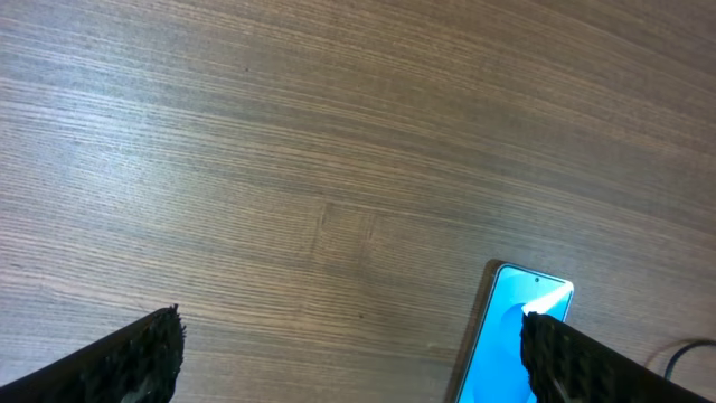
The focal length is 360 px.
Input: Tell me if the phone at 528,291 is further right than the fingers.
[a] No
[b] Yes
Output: b
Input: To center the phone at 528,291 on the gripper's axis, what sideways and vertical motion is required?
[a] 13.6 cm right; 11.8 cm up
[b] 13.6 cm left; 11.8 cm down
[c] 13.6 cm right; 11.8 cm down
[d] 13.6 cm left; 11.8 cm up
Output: c
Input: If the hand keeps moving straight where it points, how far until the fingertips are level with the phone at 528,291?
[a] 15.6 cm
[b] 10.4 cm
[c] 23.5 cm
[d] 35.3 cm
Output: a
